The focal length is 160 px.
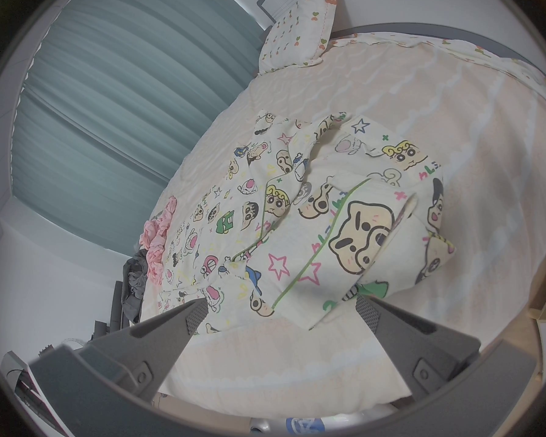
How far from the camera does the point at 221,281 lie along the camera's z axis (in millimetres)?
223

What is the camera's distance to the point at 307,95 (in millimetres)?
309

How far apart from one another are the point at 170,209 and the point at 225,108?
3.615 ft

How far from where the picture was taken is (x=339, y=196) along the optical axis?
0.389 ft

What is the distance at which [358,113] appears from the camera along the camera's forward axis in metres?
0.19

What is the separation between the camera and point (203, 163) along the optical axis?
0.63m

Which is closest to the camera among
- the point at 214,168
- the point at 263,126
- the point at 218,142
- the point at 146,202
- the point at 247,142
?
the point at 263,126

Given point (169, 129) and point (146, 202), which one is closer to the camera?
point (169, 129)

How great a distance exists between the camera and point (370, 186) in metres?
0.10

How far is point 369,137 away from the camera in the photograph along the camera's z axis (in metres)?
0.16

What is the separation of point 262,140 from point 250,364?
35.8 cm

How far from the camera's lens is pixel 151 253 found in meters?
0.54

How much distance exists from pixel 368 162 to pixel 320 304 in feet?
0.49

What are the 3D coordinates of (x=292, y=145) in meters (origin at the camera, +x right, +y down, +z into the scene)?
(0.030, -0.115, 0.234)

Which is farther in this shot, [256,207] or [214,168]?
[214,168]

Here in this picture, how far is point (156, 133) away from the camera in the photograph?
1145 millimetres

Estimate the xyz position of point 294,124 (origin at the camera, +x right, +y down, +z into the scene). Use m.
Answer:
(0.038, -0.172, 0.263)

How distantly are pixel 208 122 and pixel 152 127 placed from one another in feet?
1.74

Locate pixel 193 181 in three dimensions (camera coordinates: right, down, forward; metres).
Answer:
(-0.328, -0.152, 0.608)

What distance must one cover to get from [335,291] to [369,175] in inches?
4.64

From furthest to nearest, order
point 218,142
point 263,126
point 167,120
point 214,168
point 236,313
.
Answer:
point 167,120 > point 218,142 > point 214,168 > point 263,126 > point 236,313

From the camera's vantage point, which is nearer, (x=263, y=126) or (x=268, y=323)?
(x=268, y=323)

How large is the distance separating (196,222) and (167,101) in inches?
53.98
